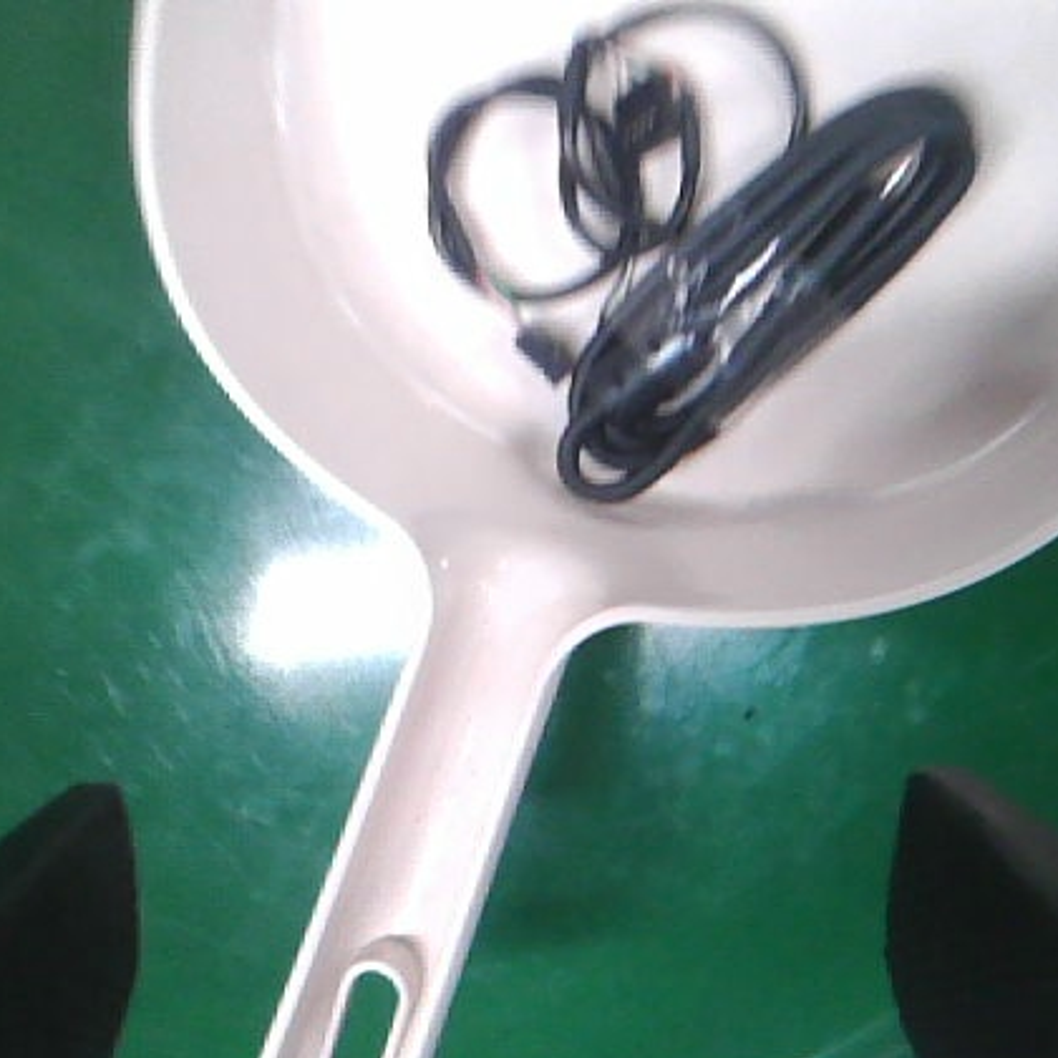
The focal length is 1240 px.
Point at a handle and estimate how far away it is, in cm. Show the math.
Pixel: (414, 862)
Opposite edges: (337, 856), (480, 905)
Span in pixels = √((480 - 337)² + (905 - 856)²) = 151 px
True span ≈ 3.0 cm
Depth = focal length · true span / span in pixels = 1240 · 3.0 / 151 = 24.6 cm
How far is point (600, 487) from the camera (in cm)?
27.9
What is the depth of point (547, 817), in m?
0.313
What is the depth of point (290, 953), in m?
0.339
